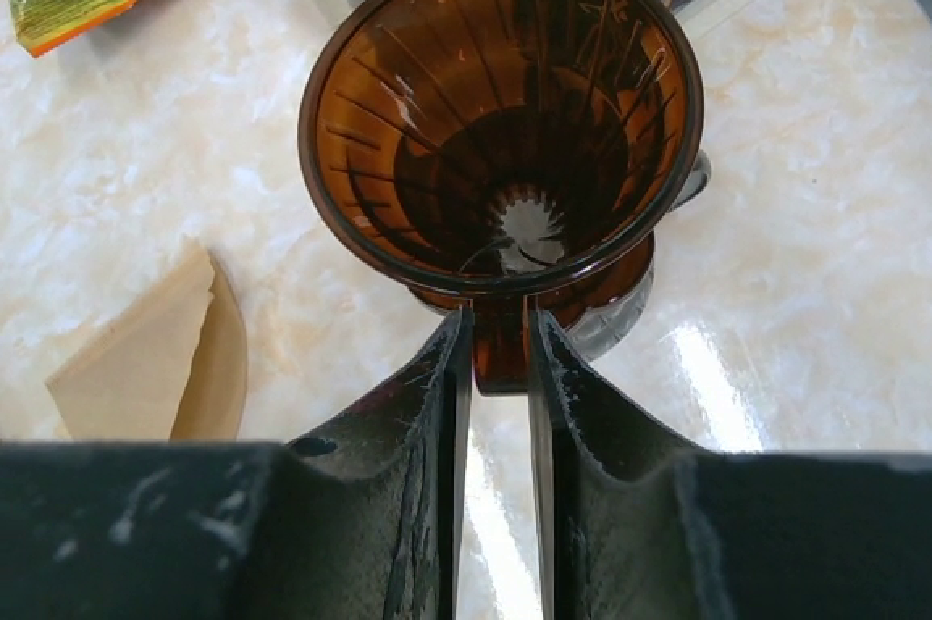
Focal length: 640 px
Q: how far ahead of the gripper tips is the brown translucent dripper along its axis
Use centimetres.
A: 8.7 centimeters
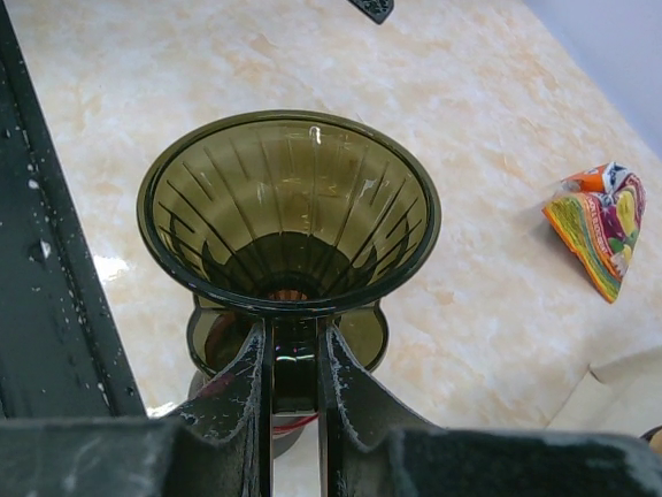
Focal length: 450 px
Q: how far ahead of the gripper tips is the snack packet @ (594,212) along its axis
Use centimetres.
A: 24.5 centimeters
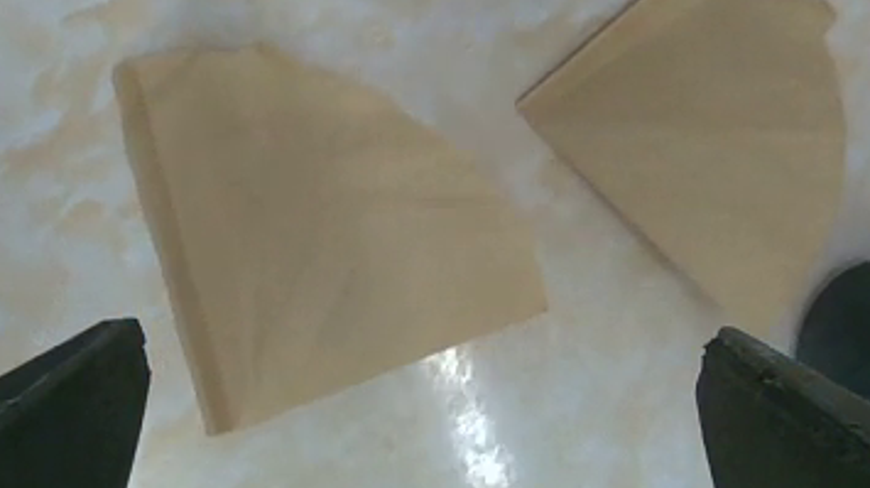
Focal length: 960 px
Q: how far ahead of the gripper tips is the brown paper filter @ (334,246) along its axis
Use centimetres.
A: 10.3 centimeters
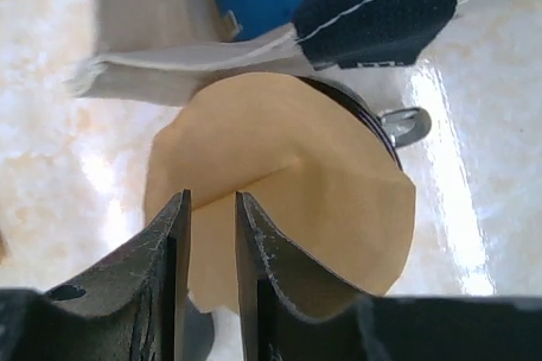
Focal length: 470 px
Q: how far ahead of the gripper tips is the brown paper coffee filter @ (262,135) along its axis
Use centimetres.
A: 4.2 centimeters
